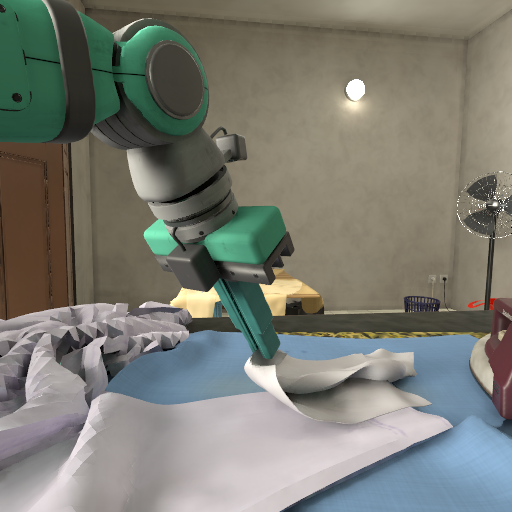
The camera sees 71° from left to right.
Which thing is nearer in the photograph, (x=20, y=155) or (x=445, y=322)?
(x=445, y=322)

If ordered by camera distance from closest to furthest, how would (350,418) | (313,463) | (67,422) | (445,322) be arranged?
(313,463), (67,422), (350,418), (445,322)

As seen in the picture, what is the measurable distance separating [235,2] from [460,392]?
341.0 centimetres

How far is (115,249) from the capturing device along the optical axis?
3.279 meters

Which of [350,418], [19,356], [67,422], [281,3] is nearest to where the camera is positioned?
[67,422]

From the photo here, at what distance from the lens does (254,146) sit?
334.5cm

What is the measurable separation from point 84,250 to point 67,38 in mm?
3190

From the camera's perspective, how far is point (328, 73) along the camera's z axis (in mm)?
3365

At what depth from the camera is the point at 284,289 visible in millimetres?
2148

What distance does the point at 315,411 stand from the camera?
1.276ft

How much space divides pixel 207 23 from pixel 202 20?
1.95 inches

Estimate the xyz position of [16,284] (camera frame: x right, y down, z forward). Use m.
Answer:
(-1.280, 0.152, 1.898)

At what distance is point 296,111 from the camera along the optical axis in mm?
3362

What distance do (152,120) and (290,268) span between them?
10.868 feet

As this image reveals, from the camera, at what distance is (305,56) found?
130.85 inches

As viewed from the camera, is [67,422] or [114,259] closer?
[67,422]

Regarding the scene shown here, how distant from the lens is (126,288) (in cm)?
332.5

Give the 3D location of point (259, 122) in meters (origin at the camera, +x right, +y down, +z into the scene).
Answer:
(0.033, -1.252, 3.329)

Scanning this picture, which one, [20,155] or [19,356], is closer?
[19,356]

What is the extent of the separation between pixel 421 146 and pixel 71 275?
3.392 m

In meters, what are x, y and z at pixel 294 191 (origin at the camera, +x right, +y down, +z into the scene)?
(0.372, -0.623, 3.432)

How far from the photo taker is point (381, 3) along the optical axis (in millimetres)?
2942

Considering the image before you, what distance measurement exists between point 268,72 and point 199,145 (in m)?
3.452
